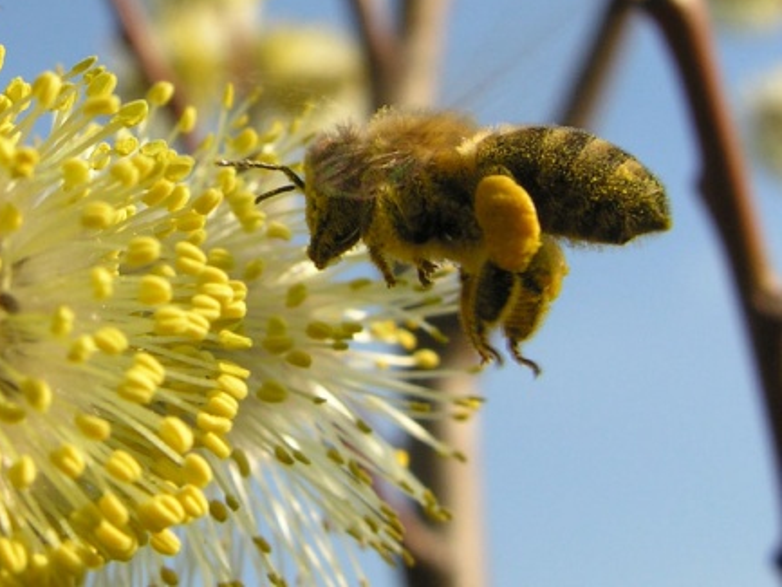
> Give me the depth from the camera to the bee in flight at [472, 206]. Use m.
0.070 meters
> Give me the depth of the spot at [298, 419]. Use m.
0.080 meters
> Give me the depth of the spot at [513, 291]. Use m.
0.068 meters
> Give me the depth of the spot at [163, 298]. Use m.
0.070 meters
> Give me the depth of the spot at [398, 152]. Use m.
0.072 meters
